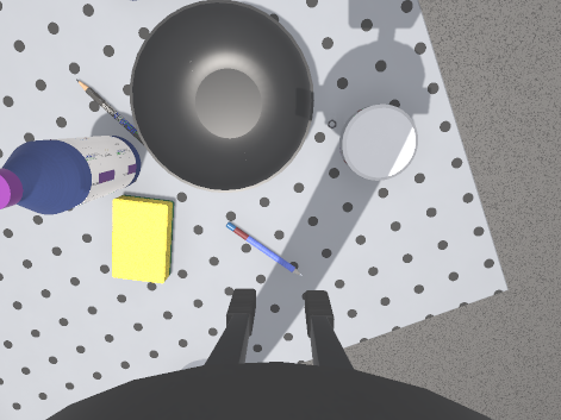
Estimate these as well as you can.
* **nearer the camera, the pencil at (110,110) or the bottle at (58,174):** bottle
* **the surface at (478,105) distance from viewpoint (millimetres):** 1162
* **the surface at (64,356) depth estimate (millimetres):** 526
